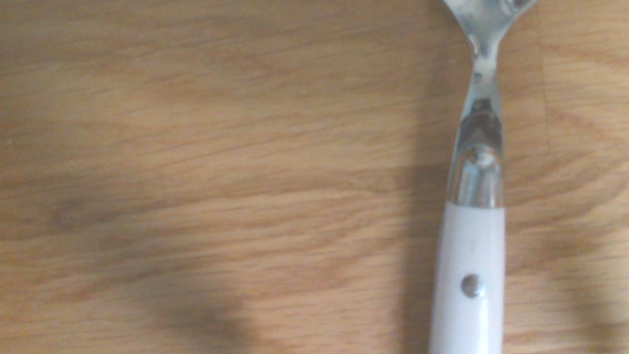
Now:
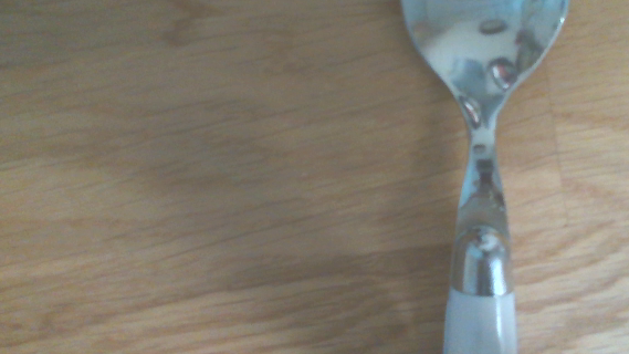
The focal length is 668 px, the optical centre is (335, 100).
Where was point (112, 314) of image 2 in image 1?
[117, 213]
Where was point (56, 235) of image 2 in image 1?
[68, 136]
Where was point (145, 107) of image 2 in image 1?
[156, 20]
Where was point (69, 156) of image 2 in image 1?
[83, 62]
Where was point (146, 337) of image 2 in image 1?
[148, 236]
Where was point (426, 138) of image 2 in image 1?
[420, 64]
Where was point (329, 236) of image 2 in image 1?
[325, 151]
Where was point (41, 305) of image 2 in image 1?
[51, 201]
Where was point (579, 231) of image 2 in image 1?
[560, 158]
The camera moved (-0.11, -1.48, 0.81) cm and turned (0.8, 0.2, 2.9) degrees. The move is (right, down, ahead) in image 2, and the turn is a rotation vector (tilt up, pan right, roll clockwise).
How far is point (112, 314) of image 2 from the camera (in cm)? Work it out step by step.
Same point in image 1: (117, 213)
Lens distortion: small
Corrected for the turn = (117, 213) rotated by (-0.8, -0.2, -2.9) degrees = (120, 234)
Parallax in y = 234 - 314 = -80 px
Pixels from centre = 234 - 100 = 134 px
Depth = (focal length × move down - pixels from centre × move ahead) / parallax = (668 × (-1.48) - 134 × 0.81) / (-80) = (-988.64 - 108.54) / (-80) = -1097.18 / (-80) = 13.7 cm
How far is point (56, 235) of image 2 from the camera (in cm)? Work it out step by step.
Same point in image 1: (68, 136)
Lens distortion: small
Corrected for the turn = (68, 136) rotated by (-0.8, -0.2, -2.9) degrees = (67, 159)
Parallax in y = 159 - 235 = -76 px
Pixels from centre = 159 - 100 = 59 px
Depth = (focal length × move down - pixels from centre × move ahead) / parallax = (668 × (-1.48) - 59 × 0.81) / (-76) = (-988.64 - 47.79) / (-76) = -1036.43 / (-76) = 13.6 cm
